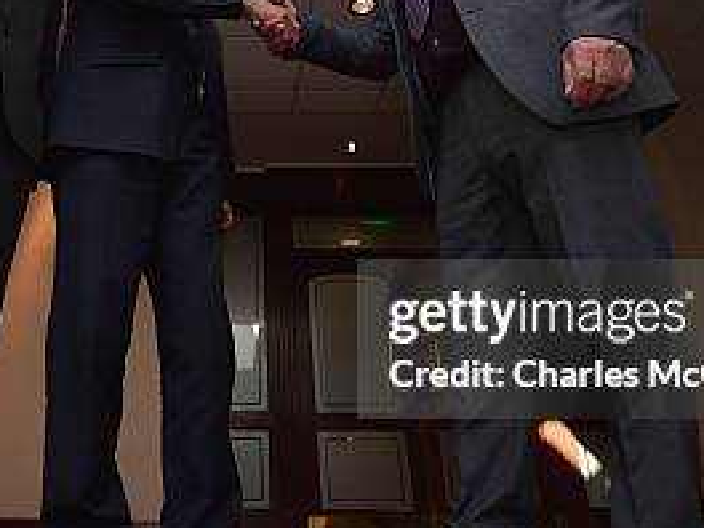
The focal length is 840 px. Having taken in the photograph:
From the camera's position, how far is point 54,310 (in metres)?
1.40

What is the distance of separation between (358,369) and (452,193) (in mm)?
4035

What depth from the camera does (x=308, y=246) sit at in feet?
19.1

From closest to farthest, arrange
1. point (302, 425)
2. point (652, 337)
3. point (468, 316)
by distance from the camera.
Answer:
point (652, 337) → point (468, 316) → point (302, 425)

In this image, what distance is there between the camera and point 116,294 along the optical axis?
1398mm

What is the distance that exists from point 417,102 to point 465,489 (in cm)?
72

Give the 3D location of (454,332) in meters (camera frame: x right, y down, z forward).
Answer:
(0.18, 0.12, 1.60)

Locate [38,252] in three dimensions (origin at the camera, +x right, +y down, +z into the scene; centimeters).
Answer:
(-196, -7, 502)

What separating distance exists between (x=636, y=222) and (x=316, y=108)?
3.99m

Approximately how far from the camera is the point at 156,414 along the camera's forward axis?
5008mm

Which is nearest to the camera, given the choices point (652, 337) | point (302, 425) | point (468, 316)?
point (652, 337)

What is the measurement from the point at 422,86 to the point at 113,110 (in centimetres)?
61

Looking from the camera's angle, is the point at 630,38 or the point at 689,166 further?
the point at 689,166

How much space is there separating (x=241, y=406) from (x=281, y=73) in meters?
2.09

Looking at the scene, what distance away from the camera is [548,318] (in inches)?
60.0

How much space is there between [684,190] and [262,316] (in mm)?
2732

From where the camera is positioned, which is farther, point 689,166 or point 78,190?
point 689,166

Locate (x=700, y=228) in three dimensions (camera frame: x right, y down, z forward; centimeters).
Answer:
(207, -25, 554)

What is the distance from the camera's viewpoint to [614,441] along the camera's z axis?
4.34ft

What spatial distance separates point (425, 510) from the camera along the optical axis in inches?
209

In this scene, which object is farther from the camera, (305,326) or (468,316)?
(305,326)

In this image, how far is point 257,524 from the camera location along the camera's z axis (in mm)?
5122

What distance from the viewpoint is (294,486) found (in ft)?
17.2
